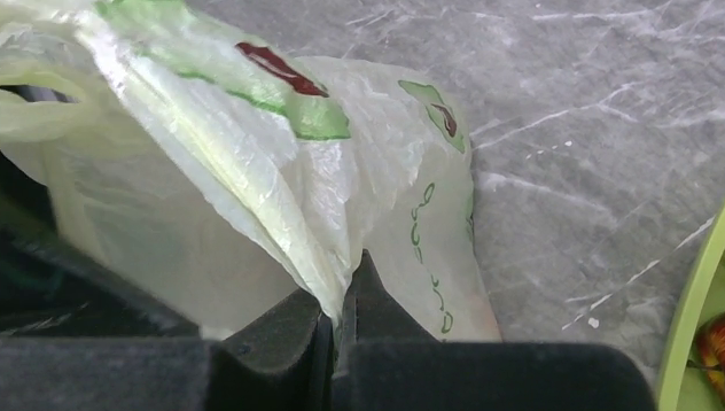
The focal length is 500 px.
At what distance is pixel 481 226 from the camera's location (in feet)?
1.209

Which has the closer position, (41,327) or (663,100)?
(41,327)

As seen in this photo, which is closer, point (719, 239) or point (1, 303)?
point (1, 303)

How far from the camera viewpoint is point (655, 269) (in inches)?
13.29

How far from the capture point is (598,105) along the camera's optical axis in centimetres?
35.9

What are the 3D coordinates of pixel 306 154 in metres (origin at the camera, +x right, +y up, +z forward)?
(-0.013, 0.012, 0.121)

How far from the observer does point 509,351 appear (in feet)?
0.107

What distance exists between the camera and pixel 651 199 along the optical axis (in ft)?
1.127

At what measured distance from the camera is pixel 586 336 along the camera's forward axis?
0.342 metres

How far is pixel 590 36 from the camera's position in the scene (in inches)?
14.42

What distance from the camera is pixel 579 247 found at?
1.151 feet

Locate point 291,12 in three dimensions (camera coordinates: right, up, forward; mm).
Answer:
(-61, 167, 428)

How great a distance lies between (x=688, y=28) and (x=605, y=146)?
105 mm

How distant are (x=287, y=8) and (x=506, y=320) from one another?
0.313 meters

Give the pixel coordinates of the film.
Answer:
(251,152)

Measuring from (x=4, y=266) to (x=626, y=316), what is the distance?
350 millimetres

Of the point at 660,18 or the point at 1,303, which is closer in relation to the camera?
the point at 1,303

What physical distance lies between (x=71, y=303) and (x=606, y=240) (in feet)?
1.070
